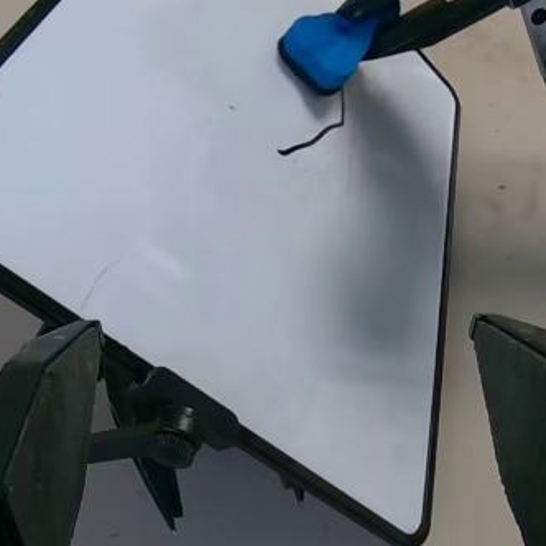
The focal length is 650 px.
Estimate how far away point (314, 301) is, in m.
0.246
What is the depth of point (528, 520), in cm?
9.7
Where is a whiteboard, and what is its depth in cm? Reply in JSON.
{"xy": [112, 165], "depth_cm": 20.2}
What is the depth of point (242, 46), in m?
0.275
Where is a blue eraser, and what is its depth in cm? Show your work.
Pixel: (324, 48)
Endpoints: (308, 17), (360, 59)
Apparent size = sqrt((360 - 308)^2 + (59 - 17)^2) = 67 px
Actual size ≈ 3.1 cm
Depth = focal length * actual size / apparent size = 650 * 3.1 / 67 = 30.1 cm
